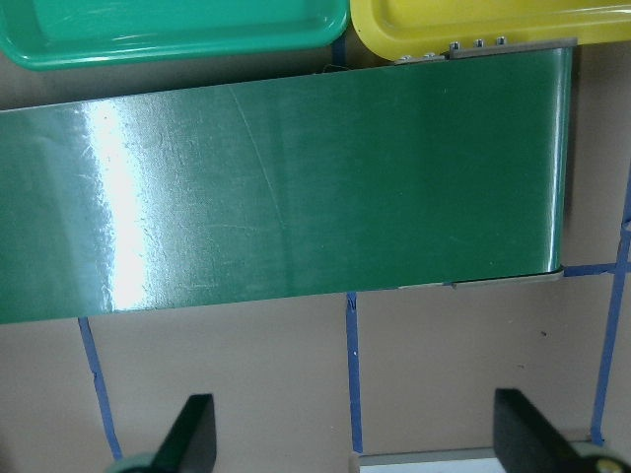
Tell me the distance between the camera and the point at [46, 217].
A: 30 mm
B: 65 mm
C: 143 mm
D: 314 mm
D
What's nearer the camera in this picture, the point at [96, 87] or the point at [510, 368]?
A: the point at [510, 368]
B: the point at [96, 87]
B
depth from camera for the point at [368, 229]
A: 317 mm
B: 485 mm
A
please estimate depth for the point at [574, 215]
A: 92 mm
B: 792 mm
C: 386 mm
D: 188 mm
C
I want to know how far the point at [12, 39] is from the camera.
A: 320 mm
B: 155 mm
A
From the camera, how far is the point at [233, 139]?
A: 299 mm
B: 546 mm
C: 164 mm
A
